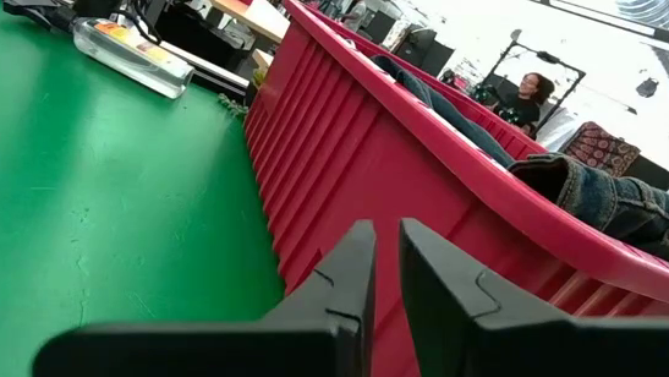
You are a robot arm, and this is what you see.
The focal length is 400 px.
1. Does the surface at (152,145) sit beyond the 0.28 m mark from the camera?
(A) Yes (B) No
(A)
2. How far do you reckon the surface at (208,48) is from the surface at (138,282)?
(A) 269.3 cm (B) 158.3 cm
(A)
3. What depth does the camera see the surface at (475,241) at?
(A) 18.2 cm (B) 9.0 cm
(A)
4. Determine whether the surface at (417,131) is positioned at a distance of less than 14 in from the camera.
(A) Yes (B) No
(A)
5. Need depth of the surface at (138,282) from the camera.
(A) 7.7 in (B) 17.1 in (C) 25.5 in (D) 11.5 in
(D)
